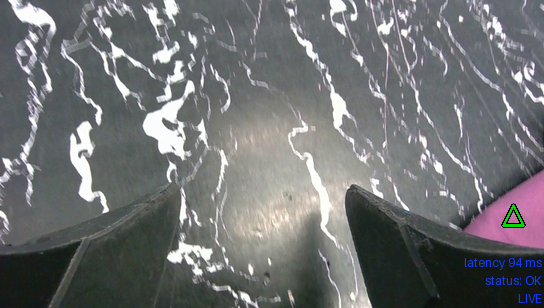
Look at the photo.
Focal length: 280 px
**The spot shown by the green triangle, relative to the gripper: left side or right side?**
Right.

